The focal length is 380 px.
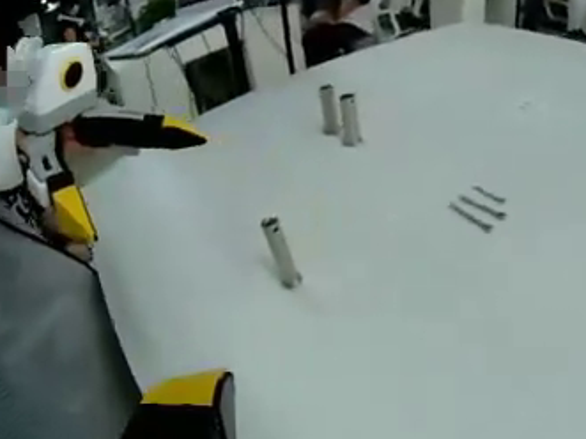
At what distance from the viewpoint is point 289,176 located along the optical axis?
44.0 cm

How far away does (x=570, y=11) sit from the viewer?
2.687 meters

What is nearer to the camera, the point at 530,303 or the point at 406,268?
the point at 530,303

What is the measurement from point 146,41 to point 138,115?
523 mm

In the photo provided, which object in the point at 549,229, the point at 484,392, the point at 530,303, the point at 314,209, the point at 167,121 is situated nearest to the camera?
the point at 484,392

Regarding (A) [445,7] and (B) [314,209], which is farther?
(A) [445,7]

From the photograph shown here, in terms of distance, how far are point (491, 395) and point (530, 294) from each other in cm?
8.9

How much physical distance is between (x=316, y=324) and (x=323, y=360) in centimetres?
3.1

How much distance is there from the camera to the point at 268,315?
28.7 cm

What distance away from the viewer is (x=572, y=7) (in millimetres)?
2645

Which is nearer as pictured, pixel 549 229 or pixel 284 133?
pixel 549 229

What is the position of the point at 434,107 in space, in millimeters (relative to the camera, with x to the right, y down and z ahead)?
(203, -169, 509)

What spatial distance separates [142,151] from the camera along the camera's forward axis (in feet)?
2.091

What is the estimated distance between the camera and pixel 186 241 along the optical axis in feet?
1.281

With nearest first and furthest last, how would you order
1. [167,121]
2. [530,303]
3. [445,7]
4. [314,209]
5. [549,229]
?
[530,303], [549,229], [167,121], [314,209], [445,7]

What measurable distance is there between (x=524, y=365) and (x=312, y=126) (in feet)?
1.415

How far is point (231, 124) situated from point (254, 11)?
181.9 centimetres

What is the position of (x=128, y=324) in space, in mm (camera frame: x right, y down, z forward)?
(-160, 93, 318)

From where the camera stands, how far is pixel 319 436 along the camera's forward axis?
0.663 feet

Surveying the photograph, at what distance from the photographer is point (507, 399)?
0.591 ft

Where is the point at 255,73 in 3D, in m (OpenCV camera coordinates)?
(-0.280, -0.899, 2.253)

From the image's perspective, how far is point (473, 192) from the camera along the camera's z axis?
0.336m

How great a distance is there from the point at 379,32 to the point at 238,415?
2658mm
